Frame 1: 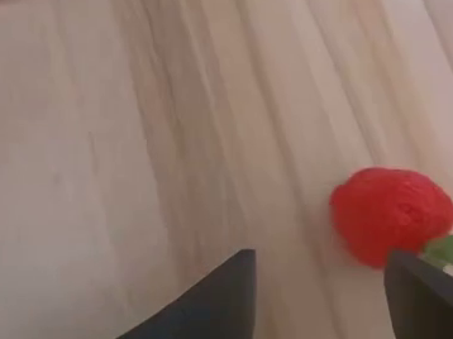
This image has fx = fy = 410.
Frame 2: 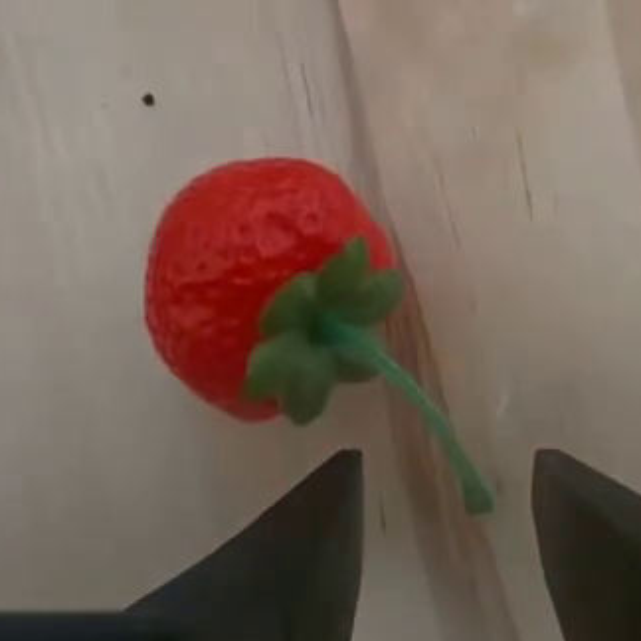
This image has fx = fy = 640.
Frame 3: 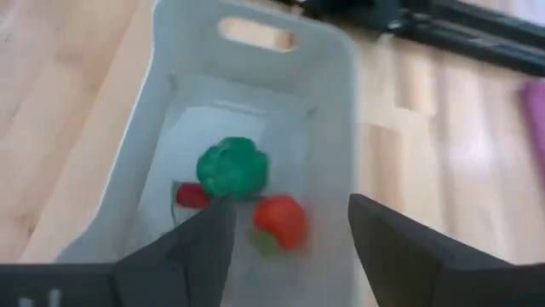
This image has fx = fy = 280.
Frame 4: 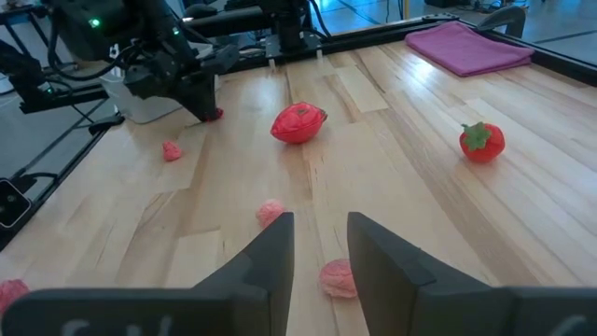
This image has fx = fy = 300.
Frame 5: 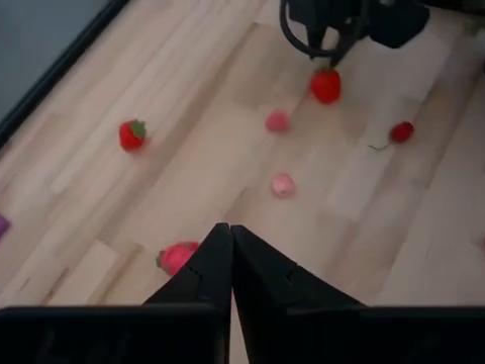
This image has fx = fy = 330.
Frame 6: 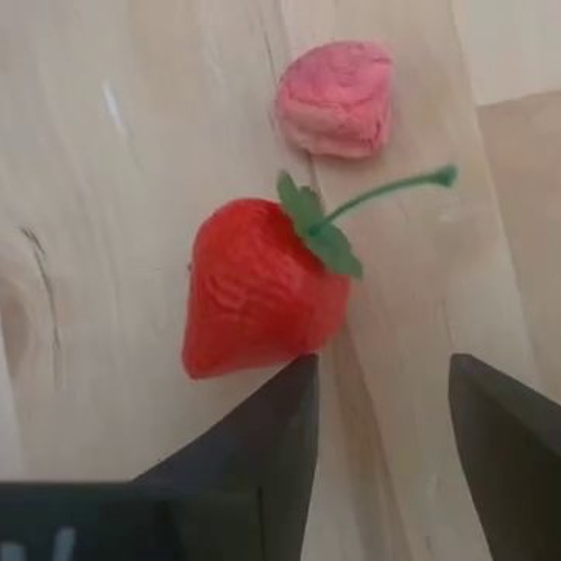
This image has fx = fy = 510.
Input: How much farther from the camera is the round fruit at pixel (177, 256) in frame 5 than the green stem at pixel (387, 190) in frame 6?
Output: 22.6 cm
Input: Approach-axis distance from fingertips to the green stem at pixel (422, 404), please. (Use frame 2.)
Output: 0.7 cm
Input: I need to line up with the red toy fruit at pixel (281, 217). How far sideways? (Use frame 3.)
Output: 0.4 cm to the left
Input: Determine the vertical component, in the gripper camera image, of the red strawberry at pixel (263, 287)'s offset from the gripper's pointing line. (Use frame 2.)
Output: 3.4 cm up
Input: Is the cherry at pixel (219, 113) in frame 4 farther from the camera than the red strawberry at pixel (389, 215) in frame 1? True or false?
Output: true
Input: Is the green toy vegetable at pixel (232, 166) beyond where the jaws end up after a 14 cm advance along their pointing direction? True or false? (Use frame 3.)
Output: false
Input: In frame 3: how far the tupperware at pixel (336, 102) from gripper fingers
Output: 11.8 cm
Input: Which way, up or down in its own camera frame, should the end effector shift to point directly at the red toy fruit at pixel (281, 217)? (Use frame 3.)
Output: down
